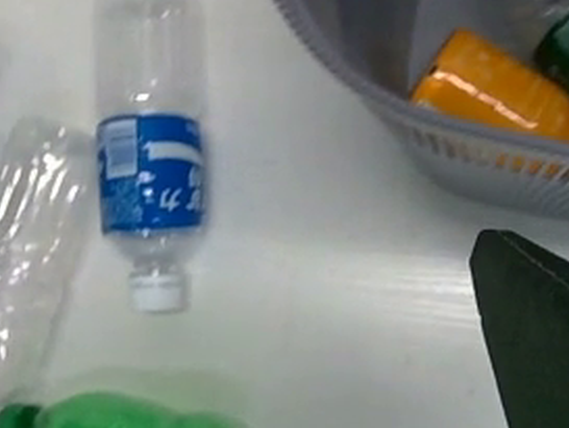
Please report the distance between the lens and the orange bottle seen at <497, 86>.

44.3 cm

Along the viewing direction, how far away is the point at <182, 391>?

51.8 cm

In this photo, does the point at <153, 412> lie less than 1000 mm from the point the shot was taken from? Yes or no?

yes

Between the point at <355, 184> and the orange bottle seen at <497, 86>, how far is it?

11.1 cm

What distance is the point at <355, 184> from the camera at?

51.2 cm

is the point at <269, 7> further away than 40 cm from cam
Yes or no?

yes

